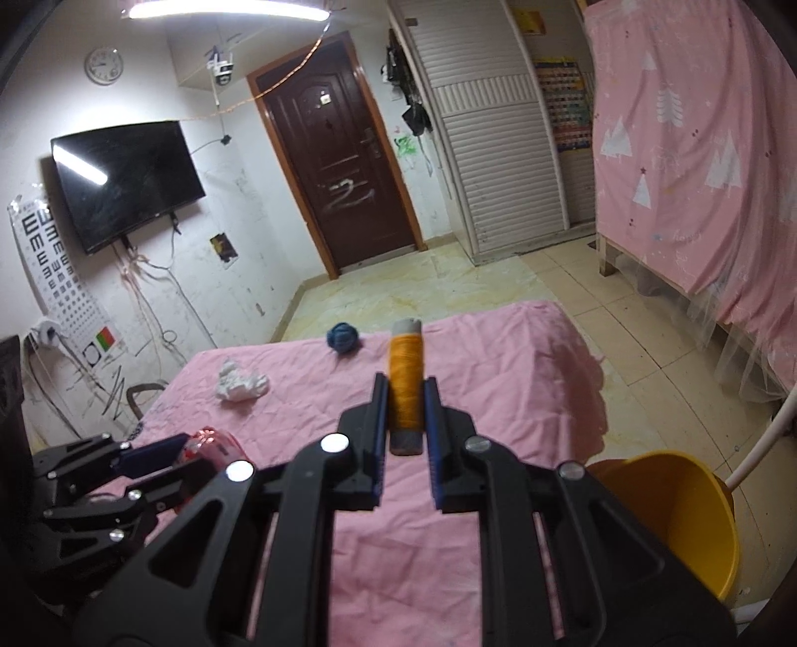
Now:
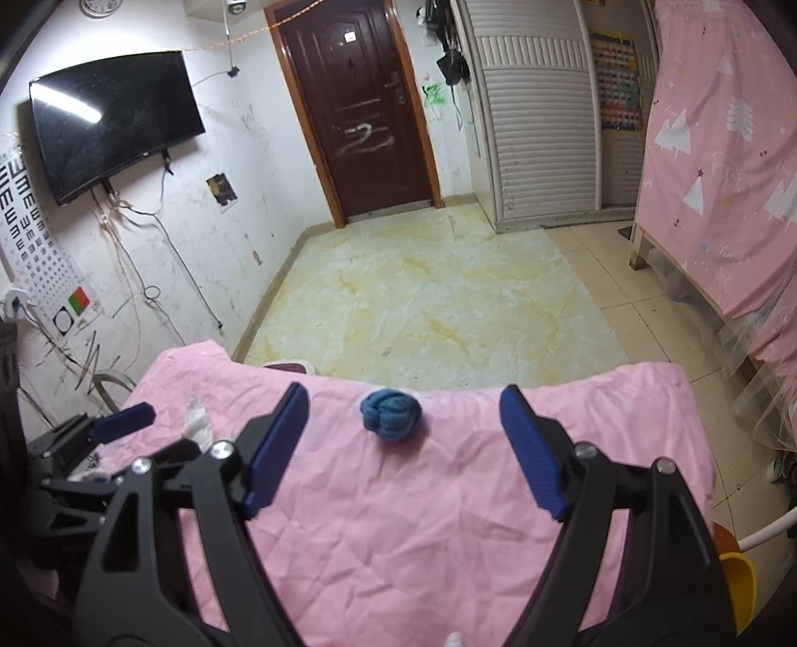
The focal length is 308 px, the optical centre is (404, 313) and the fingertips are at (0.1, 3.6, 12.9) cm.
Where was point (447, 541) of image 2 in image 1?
[367, 389]
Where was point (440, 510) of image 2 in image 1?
[364, 377]
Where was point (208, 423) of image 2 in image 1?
[237, 368]
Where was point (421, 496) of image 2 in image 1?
[356, 373]
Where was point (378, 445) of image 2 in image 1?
[336, 356]
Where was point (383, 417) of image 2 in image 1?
[336, 335]
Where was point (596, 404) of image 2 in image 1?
[461, 319]
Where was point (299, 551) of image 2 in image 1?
[286, 416]
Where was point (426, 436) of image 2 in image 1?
[361, 348]
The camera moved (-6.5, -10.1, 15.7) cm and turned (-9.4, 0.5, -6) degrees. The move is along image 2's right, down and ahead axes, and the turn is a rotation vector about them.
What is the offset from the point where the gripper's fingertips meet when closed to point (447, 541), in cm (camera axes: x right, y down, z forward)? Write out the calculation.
Match in image 1: (367, 389)
Lens distortion: too large to triangulate
Depth ≈ 13.0 cm
Right of the camera ≈ 2.3 cm
Down from the camera ≈ 12.2 cm
Offset = (right, down, depth) - fingertips = (2.3, 12.2, 13.0) - (0.1, 3.6, 12.9) = (2.2, 8.6, 0.1) cm
Between the fingers? no
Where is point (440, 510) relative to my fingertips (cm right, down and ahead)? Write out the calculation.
Match in image 1: (364, 377)
Lens distortion: too large to triangulate
Depth ≈ 14.5 cm
Right of the camera ≈ 2.0 cm
Down from the camera ≈ 11.0 cm
Offset = (right, down, depth) - fingertips = (2.0, 11.0, 14.5) - (0.1, 3.6, 12.9) = (1.9, 7.4, 1.6) cm
Between the fingers? no
